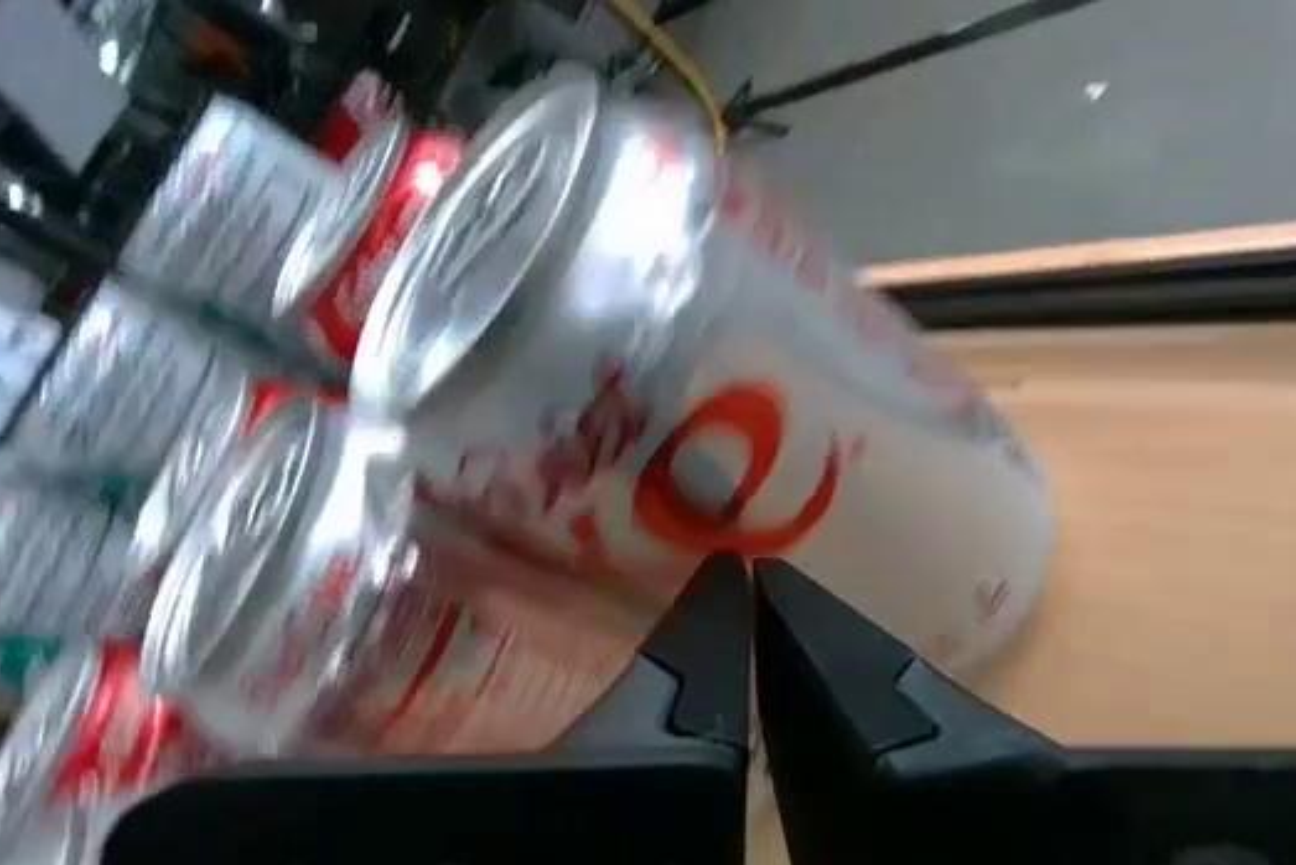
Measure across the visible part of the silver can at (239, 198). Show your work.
Actual size ≈ 5.3 cm
Edges: (188, 301), (277, 124)
Size in pixels = sqrt((277 - 188)^2 + (301 - 124)^2) = 198 px
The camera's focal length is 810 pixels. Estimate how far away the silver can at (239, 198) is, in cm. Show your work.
Depth = focal length * actual size / size in pixels = 810 * 5.3 / 198 = 21.7 cm
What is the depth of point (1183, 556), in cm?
27.6
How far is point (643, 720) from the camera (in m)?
0.063
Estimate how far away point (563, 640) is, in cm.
13.8
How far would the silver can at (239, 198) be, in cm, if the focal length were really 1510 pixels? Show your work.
Depth = focal length * actual size / size in pixels = 1510 * 5.3 / 198 = 40.4 cm
